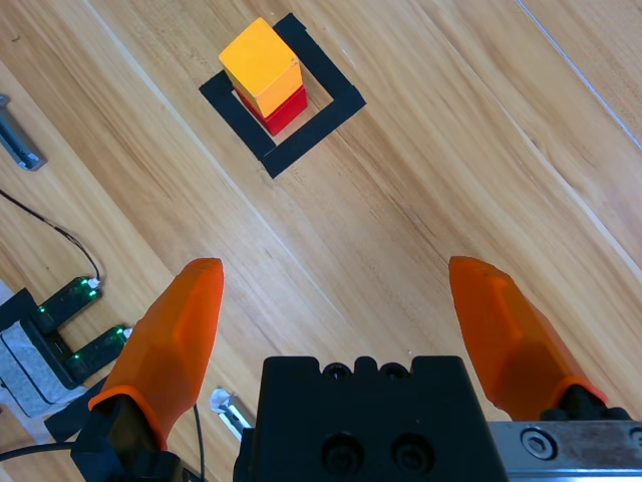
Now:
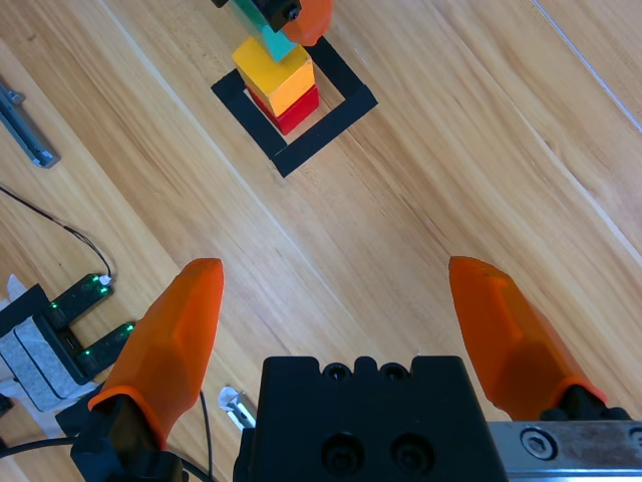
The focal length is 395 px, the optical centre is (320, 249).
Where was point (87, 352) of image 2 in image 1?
[77, 357]
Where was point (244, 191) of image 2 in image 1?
[233, 192]
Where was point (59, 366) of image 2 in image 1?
[48, 370]
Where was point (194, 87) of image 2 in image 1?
[181, 89]
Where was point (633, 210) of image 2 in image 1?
[618, 207]
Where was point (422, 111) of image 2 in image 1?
[410, 112]
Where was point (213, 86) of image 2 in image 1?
[200, 88]
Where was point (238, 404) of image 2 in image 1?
[229, 406]
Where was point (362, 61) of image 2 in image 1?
[350, 62]
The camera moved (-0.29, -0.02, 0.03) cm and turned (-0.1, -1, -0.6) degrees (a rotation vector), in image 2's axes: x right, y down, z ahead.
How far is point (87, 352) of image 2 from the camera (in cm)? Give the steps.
In image 1: (77, 357)
Lens distortion: small
Corrected for the turn = (77, 357) rotated by (0.1, 1, 0.6) degrees = (85, 353)
Shift in x = 85 - 87 = -2 px, too small to triangulate
Depth by eye: about 33.1 cm
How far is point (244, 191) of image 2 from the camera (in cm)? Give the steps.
In image 1: (233, 192)
Lens distortion: small
Corrected for the turn = (233, 192) rotated by (0.1, 1, 0.6) degrees = (241, 191)
Shift in x = 241 - 244 = -3 px, too small to triangulate
Depth by eye: about 33.7 cm
